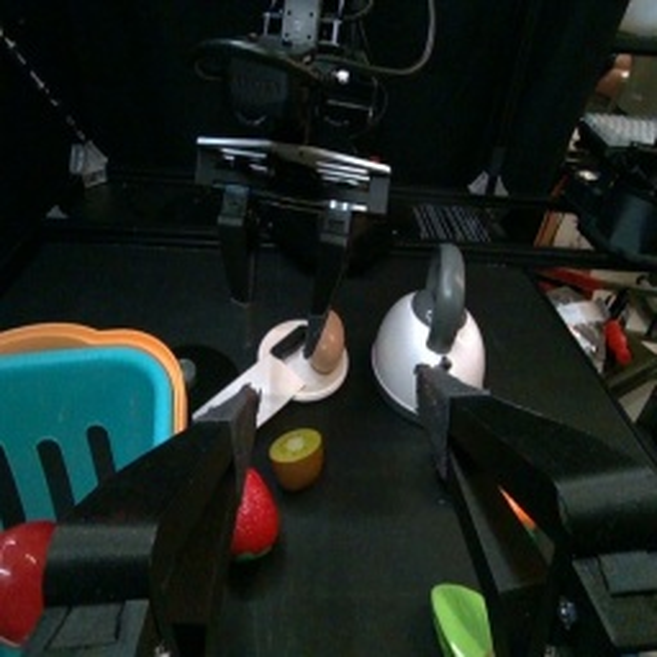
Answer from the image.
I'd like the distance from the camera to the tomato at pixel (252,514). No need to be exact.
32 cm.
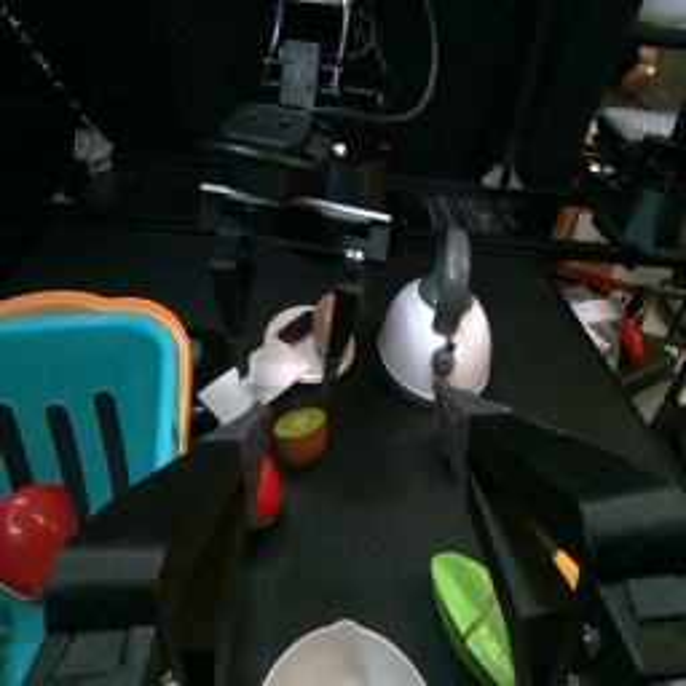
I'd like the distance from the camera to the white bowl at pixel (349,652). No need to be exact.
29 cm.
